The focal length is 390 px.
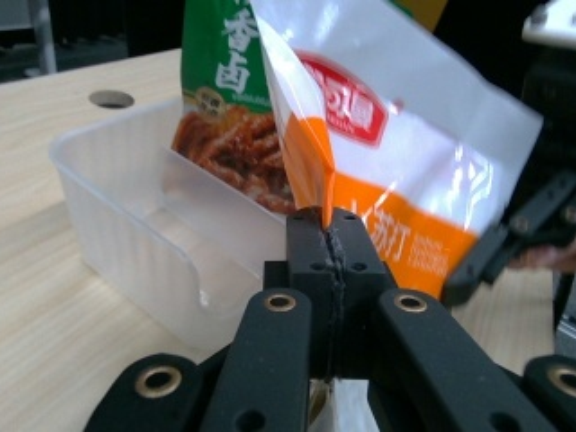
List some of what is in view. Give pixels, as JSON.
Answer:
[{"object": "clear plastic tub", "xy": [128, 234]}]

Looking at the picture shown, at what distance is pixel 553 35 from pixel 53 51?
2.186 m

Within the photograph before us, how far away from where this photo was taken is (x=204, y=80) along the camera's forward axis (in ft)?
0.920

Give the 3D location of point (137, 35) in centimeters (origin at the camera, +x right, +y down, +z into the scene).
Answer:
(-68.9, -83.1, 178.1)

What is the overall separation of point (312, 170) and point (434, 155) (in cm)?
7.9

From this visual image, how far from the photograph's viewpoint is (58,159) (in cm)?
22.5

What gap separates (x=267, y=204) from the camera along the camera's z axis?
0.955ft

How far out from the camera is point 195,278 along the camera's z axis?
19.9cm

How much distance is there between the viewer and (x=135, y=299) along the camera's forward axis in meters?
0.256

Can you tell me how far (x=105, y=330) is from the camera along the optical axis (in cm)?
24.3

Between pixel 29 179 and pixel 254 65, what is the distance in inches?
8.53

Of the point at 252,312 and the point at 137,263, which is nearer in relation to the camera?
the point at 252,312

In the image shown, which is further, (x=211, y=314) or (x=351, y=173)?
(x=211, y=314)

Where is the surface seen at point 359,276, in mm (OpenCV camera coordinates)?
(15, 12, 80)

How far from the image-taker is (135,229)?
0.676 ft

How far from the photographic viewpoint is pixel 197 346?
0.250 m

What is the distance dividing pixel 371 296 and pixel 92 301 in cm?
23.1
